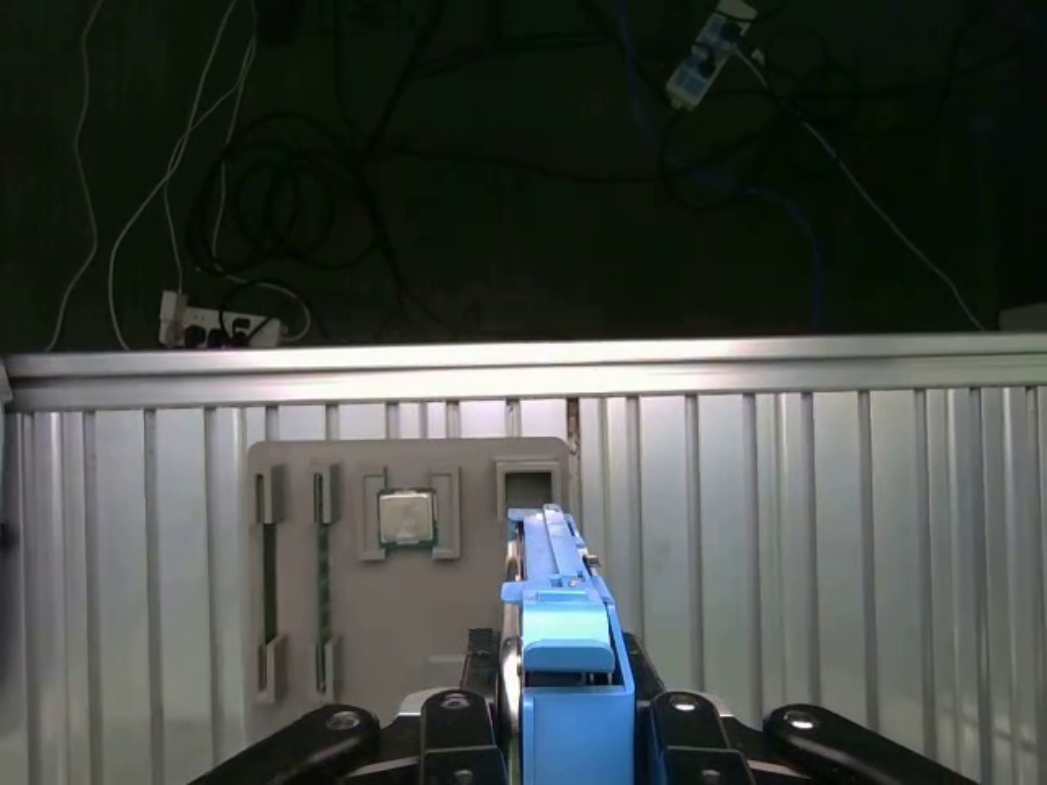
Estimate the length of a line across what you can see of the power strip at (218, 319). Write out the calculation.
Actual size ≈ 21.4 cm
Edge pixels: (161, 319), (277, 319)
Apparent size = 277 - 161 = 116 px
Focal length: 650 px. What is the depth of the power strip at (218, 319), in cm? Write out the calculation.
Distance = focal length × actual size / apparent size = 650 × 21.4 / 116 = 119.9 cm
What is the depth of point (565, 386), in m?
0.433
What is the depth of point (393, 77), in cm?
125.3
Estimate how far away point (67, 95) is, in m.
1.254
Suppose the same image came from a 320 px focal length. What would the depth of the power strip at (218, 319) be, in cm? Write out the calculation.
Distance = focal length × actual size / apparent size = 320 × 21.4 / 116 = 59.0 cm
